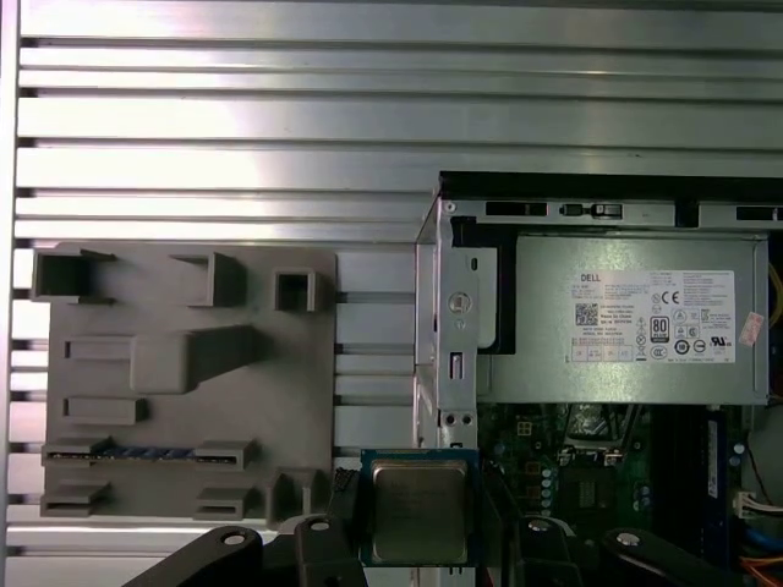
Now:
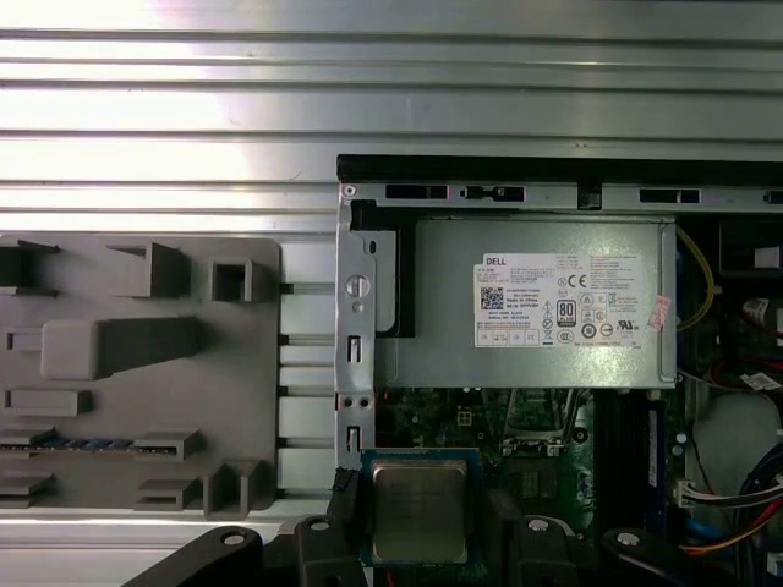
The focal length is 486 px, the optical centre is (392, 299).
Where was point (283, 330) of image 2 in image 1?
[339, 339]
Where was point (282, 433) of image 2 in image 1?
[337, 442]
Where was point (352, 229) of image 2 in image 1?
[455, 246]
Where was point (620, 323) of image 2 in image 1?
[713, 339]
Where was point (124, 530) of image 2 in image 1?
[179, 538]
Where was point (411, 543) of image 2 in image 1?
moved
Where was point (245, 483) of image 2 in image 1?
[307, 494]
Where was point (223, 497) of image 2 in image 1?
[282, 506]
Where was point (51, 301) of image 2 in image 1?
[108, 309]
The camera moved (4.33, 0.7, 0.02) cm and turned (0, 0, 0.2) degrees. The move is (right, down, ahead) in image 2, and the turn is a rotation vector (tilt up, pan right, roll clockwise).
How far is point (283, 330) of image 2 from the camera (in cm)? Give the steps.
Match in image 1: (339, 339)
Lens distortion: small
Without the rotation = (339, 339) rotated by (0, 0, -0.2) degrees = (339, 339)
Shift in x = 339 - 283 = 56 px
Pixels from centre = 339 - 392 = -53 px
Depth = (focal length × move right - pixels from centre × move ahead) / shift = (486 × 4.33 - (-53) × 0.02) / 56 = (2104.38 - (-1.06)) / 56 = 2105.44 / 56 = 37.6 cm
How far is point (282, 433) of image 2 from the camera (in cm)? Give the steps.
Match in image 1: (337, 442)
Lens distortion: small
Without the rotation = (337, 442) rotated by (0, 0, -0.2) degrees = (337, 442)
Shift in x = 337 - 282 = 55 px
Pixels from centre = 337 - 392 = -55 px
Depth = (focal length × move right - pixels from centre × move ahead) / shift = (486 × 4.33 - (-55) × 0.02) / 55 = (2104.38 - (-1.1)) / 55 = 2105.48 / 55 = 38.3 cm
